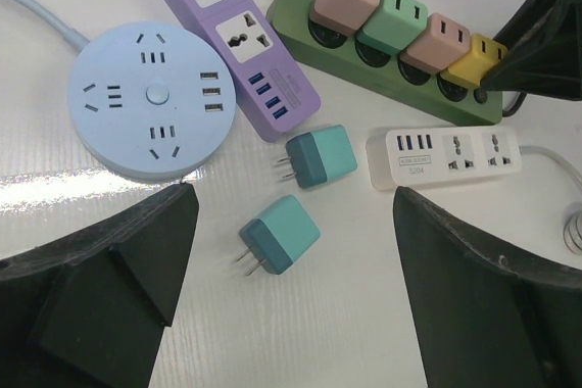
Q: On which side, left or right, of the fingers is the white power strip seen at (417,158)?
A: right
Q: Compute the lateral displacement of the green power strip seen at (385,77) from the center of the fingertips. Answer in m.
A: 0.071 m right
Q: I'm aiming for the round blue socket hub seen at (153,97): left or right from here?
A: left
Q: Along the gripper's forward direction, how far do the fingertips have left to the white power strip seen at (417,158) (m)?
A: ~0.128 m
Q: How far is the round blue socket hub seen at (153,97) beyond where the jaws currently end, along the gripper axis (m)?
A: ~0.112 m
Q: Guess how far the green power strip seen at (385,77) is from the lens. Answer in m.
A: ~0.352 m
